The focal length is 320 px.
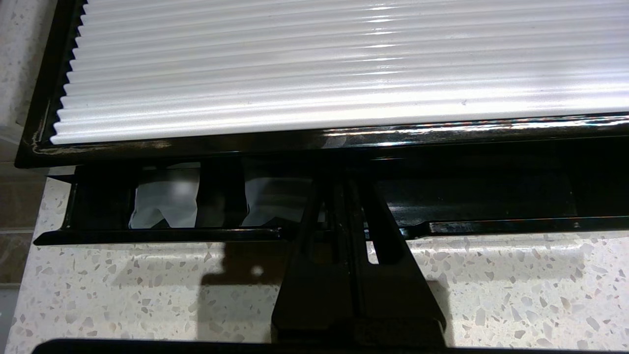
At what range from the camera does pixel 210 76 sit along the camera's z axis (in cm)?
10.7

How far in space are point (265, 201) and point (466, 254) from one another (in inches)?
3.72

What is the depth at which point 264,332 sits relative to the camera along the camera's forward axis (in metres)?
0.144

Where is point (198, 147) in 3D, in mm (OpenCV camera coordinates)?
(-36, -10, 98)

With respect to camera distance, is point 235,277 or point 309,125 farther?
point 235,277

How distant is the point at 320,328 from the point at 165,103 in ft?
0.280

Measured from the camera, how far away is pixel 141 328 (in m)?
0.148

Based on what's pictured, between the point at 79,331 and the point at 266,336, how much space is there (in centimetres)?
9.0

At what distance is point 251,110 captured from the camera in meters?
0.101

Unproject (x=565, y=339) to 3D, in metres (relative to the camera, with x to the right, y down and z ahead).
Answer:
(0.106, 0.067, 0.134)

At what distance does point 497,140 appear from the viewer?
93mm

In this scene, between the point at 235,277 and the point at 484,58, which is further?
the point at 235,277

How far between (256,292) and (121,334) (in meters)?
0.066

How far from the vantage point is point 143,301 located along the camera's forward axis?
0.152 m

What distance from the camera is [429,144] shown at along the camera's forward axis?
9.2 centimetres

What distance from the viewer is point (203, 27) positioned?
11.4 centimetres

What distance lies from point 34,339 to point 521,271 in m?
0.229

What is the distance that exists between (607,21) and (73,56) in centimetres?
18.4

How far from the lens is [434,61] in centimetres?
10.3

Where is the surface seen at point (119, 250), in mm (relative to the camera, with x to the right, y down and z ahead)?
(-98, 35, 160)

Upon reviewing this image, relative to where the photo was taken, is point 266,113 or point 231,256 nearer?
point 266,113
